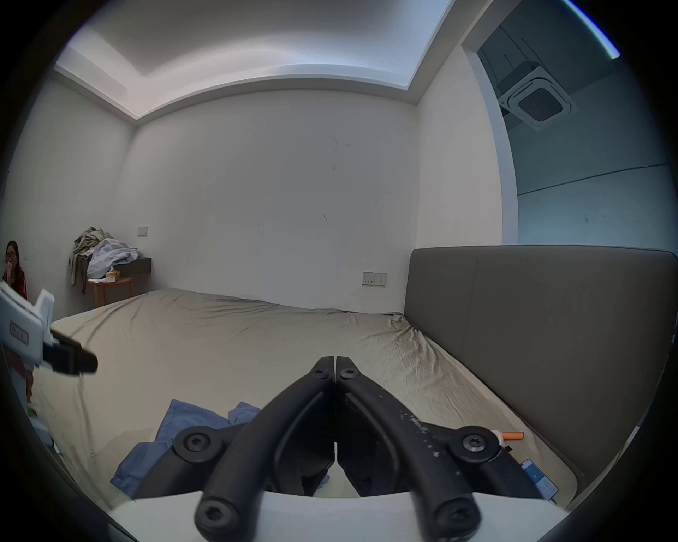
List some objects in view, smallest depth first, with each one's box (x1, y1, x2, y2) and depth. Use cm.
- white wall socket: [362, 272, 376, 285], 141.1 cm
- white wall socket: [374, 273, 387, 287], 141.4 cm

